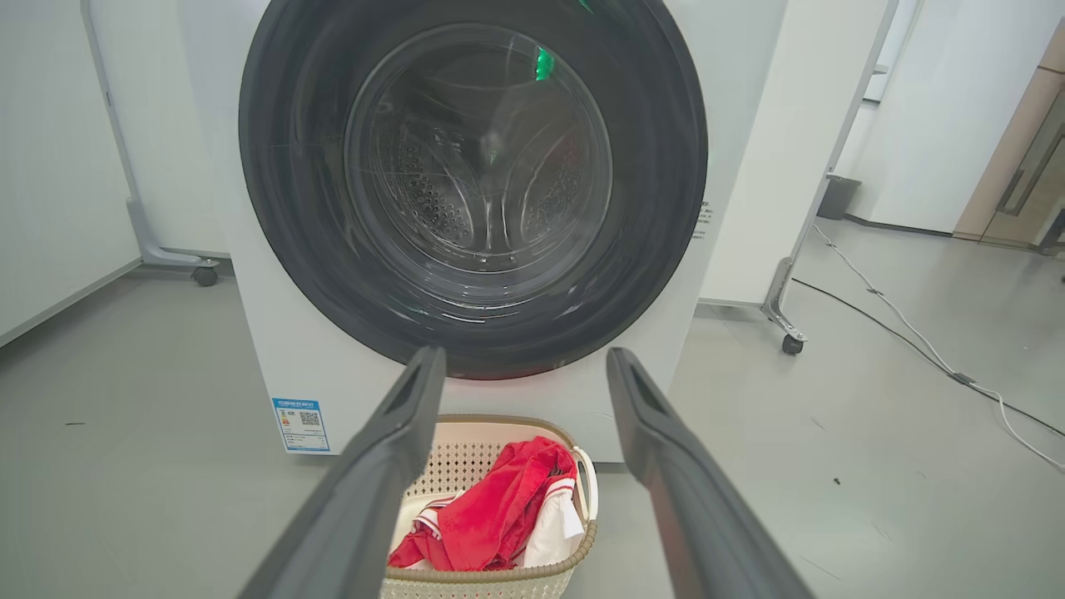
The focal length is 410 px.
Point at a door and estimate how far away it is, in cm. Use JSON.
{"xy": [475, 183], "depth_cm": 48.3}
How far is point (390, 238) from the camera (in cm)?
48.2
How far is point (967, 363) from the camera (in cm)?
111.8
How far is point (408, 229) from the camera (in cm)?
48.9
